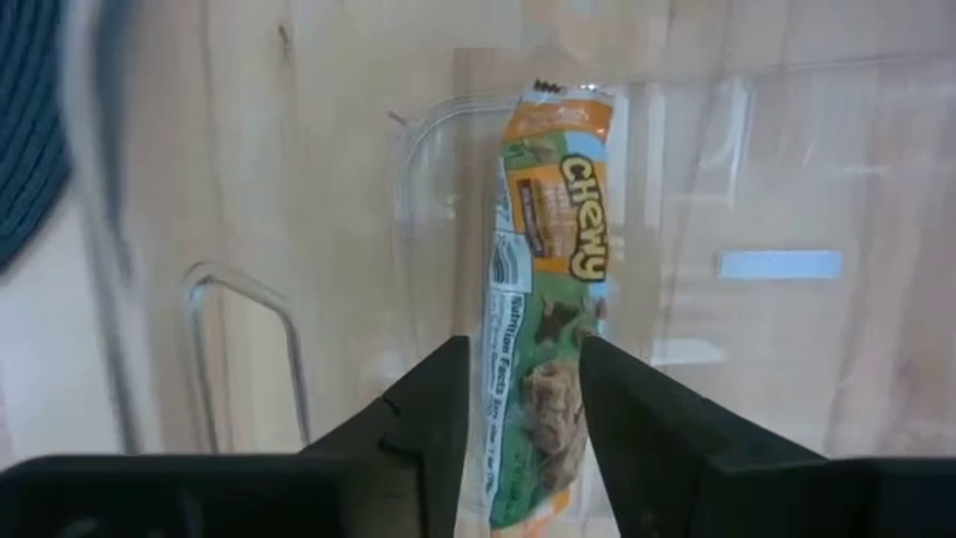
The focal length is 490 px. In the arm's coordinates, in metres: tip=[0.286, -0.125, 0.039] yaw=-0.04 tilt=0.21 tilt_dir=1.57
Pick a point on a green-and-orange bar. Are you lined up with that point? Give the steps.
Green-and-orange bar: at (545, 269)
Going straight down, the gripper lands at: (513, 315)
Error right in the picture ≈ 0.009 m
Error up in the picture ≈ 0.013 m
Picture right, in the arm's axes = (cos(yaw), sin(yaw)) = (cos(-0.04), sin(-0.04)) = (0.999, -0.040)
Picture up, in the arm's axes = (-sin(yaw), cos(yaw)) = (0.040, 0.999)
Move = error right × picture right + error up × picture up = 0.009 × (0.999, -0.040) + 0.013 × (0.040, 0.999) = (0.010, 0.013) m
New position = tip + move = (0.286, -0.125) + (0.010, 0.013) = (0.296, -0.112) m
Length of the move = √(0.010² + 0.013²) = 0.016 m
Lined up (within 0.02 m)? 0.016 < 0.02, so yes
